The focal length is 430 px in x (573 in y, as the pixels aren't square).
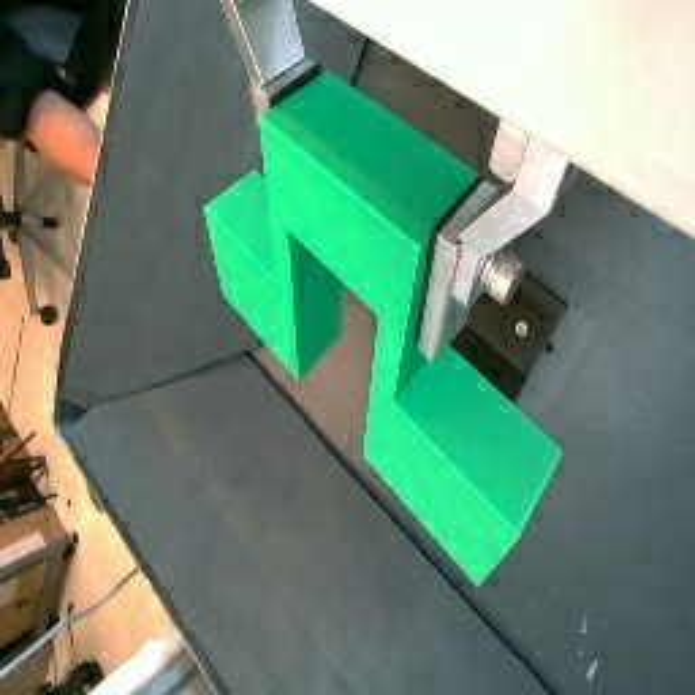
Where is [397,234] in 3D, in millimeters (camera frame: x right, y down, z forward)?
(15, -21, 107)

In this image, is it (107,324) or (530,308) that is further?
(107,324)

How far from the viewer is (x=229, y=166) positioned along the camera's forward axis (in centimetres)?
44.5

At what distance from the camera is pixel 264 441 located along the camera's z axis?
0.492 metres

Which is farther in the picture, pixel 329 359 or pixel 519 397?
pixel 329 359

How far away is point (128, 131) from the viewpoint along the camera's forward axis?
1.373ft

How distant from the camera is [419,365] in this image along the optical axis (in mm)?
149

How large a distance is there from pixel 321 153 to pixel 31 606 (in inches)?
124.19

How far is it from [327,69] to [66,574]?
2.846 m

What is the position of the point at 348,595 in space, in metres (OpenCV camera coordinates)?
(0.009, 0.189, 0.426)

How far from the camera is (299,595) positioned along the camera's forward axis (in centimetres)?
42.7

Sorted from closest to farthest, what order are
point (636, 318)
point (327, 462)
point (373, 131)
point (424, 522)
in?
point (373, 131)
point (424, 522)
point (636, 318)
point (327, 462)

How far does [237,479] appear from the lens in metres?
0.476

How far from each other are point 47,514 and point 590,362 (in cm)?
306.8

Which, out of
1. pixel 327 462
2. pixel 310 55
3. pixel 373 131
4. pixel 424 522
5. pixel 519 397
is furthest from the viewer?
pixel 327 462

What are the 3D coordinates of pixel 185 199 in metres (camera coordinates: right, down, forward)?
(-0.164, -0.118, 0.450)

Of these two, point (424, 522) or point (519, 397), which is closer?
point (424, 522)

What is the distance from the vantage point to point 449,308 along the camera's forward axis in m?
0.114

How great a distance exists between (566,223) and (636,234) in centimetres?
5.1

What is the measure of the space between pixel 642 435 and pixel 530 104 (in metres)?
0.360

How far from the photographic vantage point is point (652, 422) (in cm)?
34.0

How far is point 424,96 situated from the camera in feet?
1.333

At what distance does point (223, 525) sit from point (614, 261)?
41.7cm
